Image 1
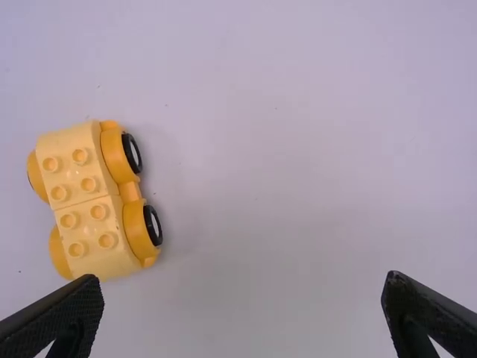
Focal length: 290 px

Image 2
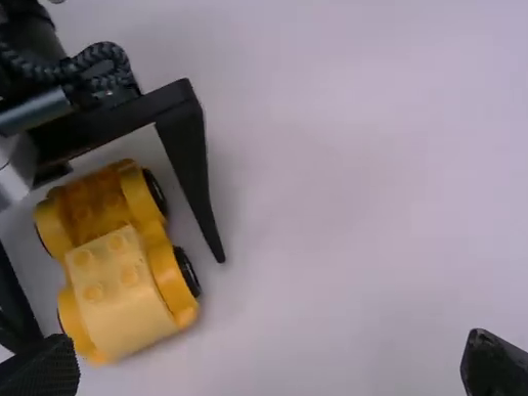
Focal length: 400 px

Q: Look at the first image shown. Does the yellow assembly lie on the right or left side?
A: Left.
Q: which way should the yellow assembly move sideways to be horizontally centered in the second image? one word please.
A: Right.
